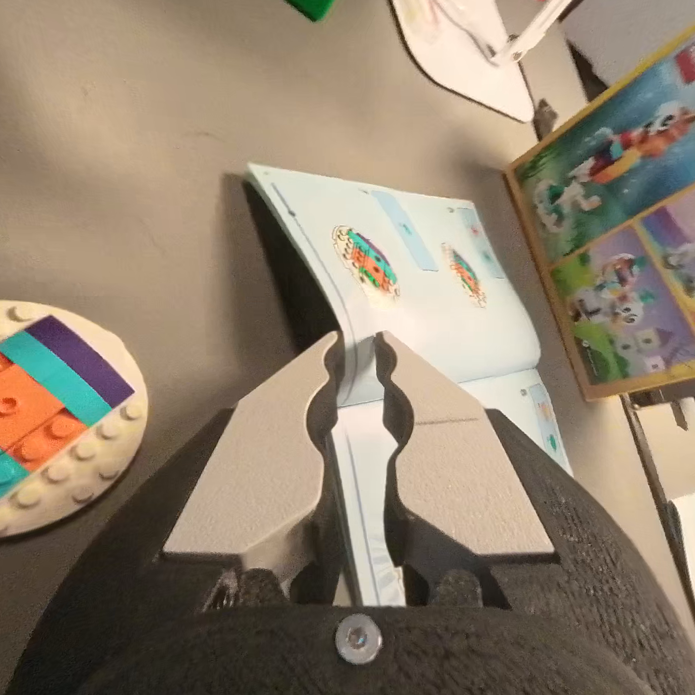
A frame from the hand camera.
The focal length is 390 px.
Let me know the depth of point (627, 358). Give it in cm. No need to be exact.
around 25 cm
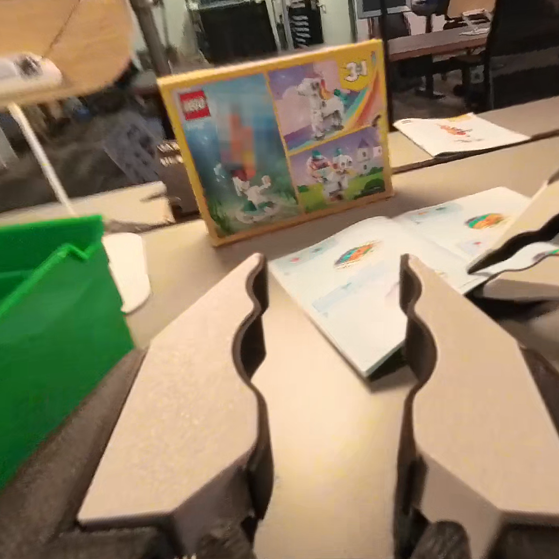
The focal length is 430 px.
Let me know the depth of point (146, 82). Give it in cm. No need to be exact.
around 226 cm
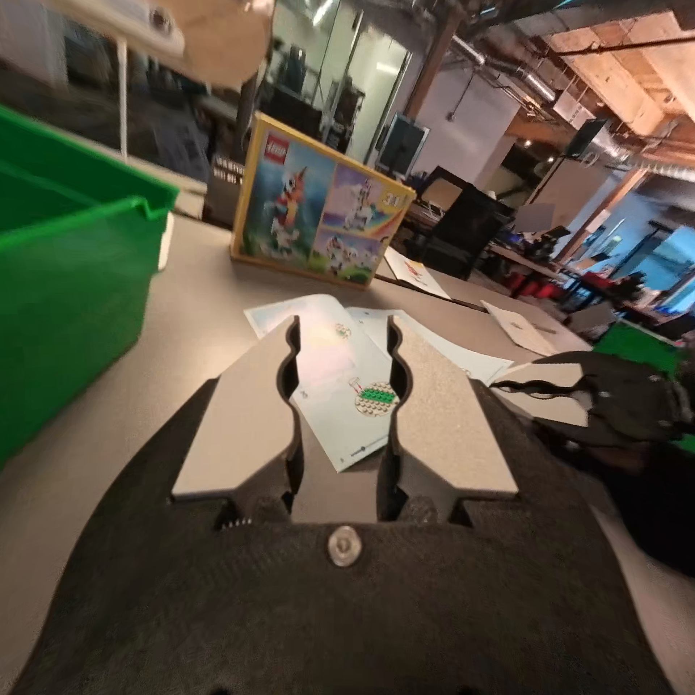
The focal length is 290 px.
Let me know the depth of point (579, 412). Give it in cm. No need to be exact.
around 27 cm
